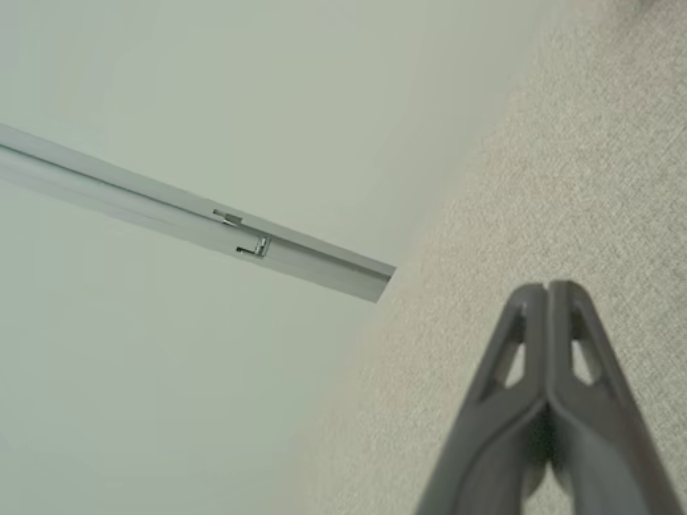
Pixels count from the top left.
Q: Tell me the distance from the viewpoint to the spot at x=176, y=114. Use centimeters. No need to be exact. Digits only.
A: 79
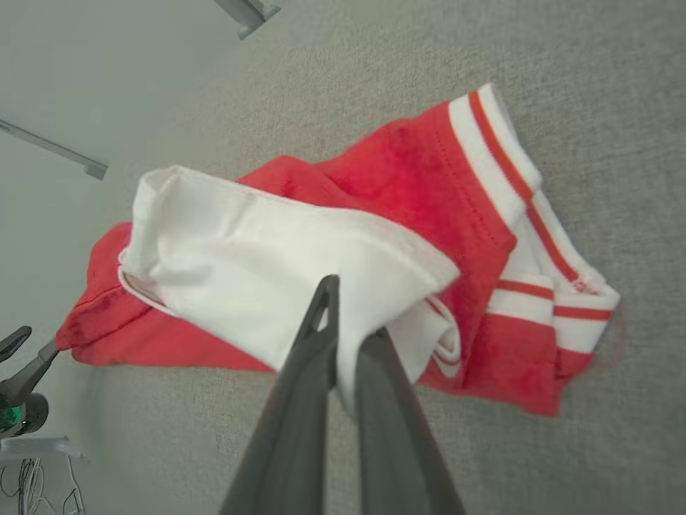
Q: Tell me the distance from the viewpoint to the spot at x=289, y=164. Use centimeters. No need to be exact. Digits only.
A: 18
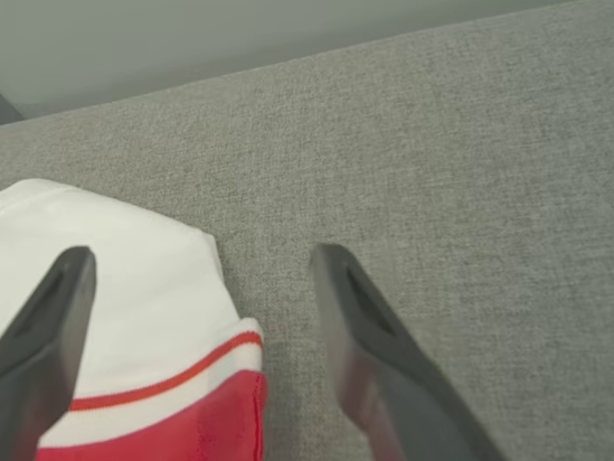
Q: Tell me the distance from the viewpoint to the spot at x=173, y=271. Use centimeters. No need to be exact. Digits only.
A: 18
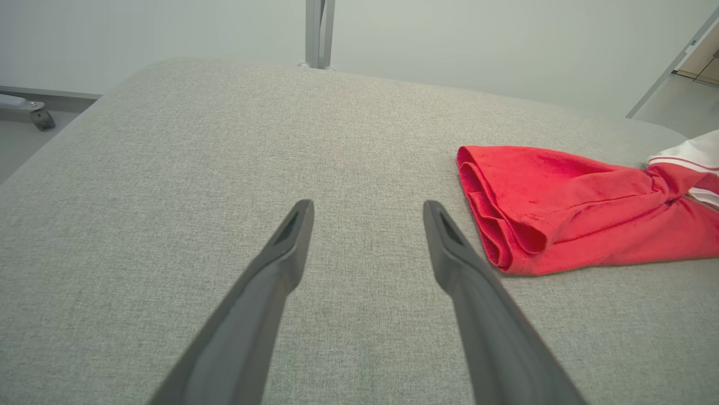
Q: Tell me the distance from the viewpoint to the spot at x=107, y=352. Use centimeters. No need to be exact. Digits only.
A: 15
